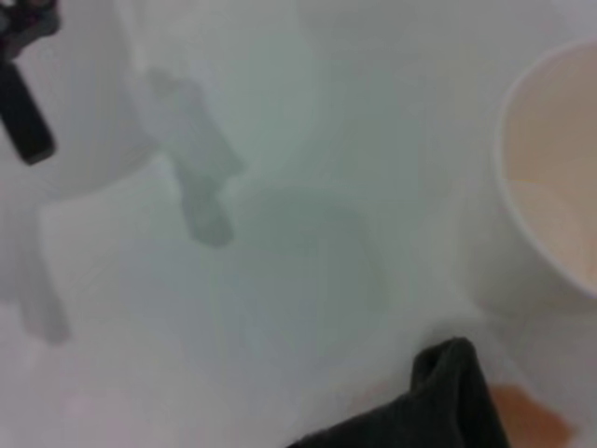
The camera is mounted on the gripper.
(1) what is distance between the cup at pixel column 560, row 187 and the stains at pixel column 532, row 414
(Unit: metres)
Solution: It's about 0.090 metres.
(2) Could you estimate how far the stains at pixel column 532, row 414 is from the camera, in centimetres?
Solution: It's roughly 21.1 centimetres from the lens.
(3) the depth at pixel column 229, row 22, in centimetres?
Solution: Roughly 24.8 centimetres from the viewpoint.
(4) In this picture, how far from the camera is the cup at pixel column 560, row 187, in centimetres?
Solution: Close to 23.1 centimetres.
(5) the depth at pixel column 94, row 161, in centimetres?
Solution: About 23.0 centimetres.
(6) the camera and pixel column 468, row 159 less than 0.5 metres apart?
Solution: Yes.
